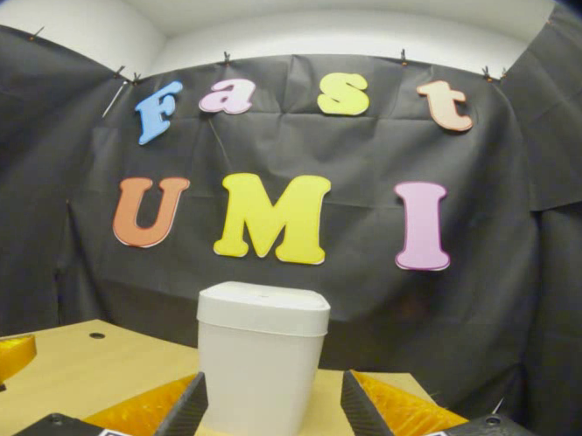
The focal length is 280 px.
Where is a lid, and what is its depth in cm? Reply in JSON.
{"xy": [238, 305], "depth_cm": 38.2}
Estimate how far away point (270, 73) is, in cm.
89.4
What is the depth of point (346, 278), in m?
0.772
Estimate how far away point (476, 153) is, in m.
0.674
